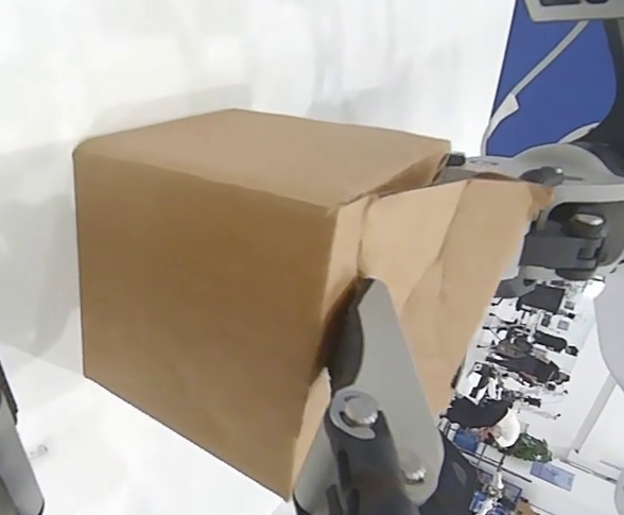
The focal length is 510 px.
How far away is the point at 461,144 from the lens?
55.0 centimetres

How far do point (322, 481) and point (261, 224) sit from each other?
0.05 metres

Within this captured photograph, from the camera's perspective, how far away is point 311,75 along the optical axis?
250 mm

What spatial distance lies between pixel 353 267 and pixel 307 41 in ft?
0.49

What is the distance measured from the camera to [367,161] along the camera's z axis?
140mm

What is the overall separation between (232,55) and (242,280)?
10.7cm

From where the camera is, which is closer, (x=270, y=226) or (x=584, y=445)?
(x=270, y=226)

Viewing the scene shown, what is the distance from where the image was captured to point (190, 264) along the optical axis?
12.5cm

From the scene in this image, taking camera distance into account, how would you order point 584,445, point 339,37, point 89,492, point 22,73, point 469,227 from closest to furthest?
point 22,73
point 469,227
point 89,492
point 339,37
point 584,445

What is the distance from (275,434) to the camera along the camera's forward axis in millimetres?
132

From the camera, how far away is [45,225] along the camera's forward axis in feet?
0.43

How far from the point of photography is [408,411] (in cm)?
10.1

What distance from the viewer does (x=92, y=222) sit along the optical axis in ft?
0.45

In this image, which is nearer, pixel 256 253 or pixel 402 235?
pixel 256 253

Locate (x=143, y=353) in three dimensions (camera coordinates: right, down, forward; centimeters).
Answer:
(-4.8, 2.8, 14.4)

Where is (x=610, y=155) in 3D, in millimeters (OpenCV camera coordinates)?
(128, -44, 265)

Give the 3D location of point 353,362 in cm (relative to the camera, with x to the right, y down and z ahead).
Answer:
(0.9, 2.2, 11.2)

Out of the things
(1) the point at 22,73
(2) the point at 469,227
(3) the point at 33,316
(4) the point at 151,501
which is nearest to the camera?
(1) the point at 22,73

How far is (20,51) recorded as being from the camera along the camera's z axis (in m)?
0.11

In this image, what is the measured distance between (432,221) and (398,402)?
60 millimetres

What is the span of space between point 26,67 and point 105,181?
35 mm

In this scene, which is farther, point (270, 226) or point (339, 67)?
point (339, 67)

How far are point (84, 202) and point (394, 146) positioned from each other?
0.09 meters
